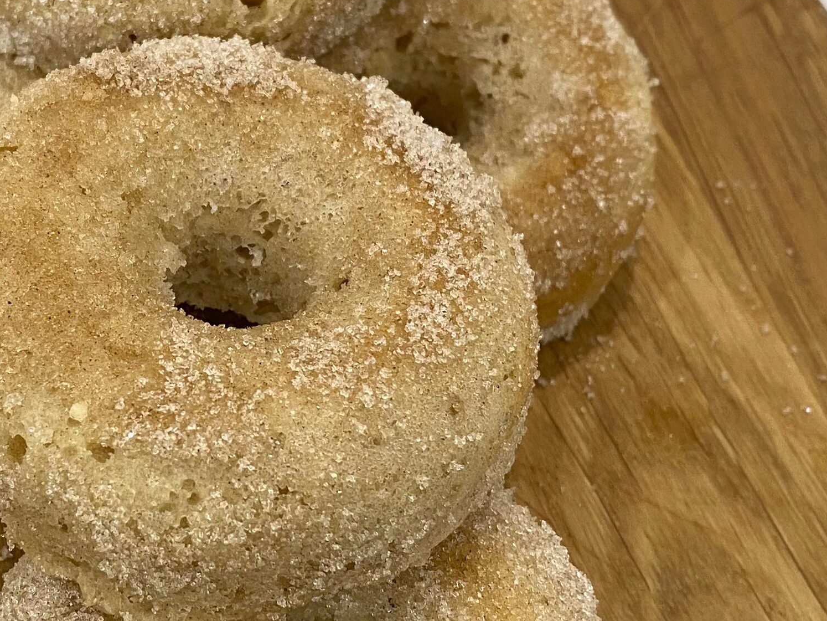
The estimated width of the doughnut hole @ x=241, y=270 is 0.017 m.
